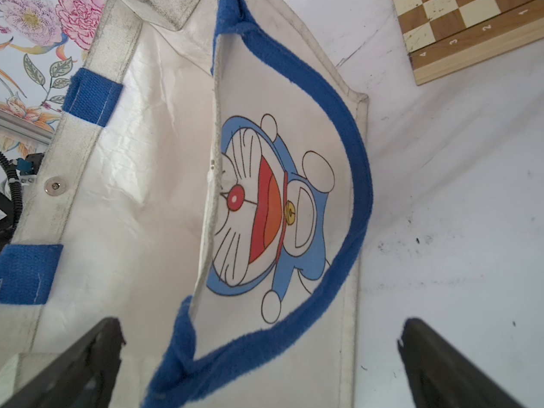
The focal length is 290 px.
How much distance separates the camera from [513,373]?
8.78 inches

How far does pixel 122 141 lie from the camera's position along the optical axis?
0.829 ft

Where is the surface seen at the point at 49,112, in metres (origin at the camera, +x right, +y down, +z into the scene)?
(-0.623, -0.238, 0.760)

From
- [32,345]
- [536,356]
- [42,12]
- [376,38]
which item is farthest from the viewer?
[42,12]

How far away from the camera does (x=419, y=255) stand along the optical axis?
0.270 meters

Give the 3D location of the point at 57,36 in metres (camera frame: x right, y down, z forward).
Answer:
(-0.465, -0.338, 0.572)

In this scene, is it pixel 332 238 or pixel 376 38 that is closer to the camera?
pixel 332 238

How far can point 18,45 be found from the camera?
582 mm

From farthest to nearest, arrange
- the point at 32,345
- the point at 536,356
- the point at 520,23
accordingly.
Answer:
the point at 520,23 > the point at 536,356 > the point at 32,345

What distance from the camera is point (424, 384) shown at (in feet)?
0.305

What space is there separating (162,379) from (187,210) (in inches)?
9.04

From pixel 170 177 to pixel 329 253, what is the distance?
0.176 meters

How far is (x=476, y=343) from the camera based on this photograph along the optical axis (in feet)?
0.777

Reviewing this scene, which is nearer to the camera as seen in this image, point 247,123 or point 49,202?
point 247,123

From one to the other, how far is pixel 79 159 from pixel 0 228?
15.1cm

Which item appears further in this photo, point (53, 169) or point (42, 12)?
point (42, 12)

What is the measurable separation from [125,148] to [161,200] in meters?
0.059

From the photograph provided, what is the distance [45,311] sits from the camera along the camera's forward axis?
8.04 inches

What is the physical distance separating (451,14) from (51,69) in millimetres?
804

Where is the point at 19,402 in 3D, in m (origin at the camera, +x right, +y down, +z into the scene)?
(-0.053, 0.039, 0.063)

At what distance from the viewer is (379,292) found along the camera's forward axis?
28.1 cm

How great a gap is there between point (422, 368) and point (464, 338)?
189mm

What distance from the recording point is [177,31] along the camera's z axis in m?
0.197
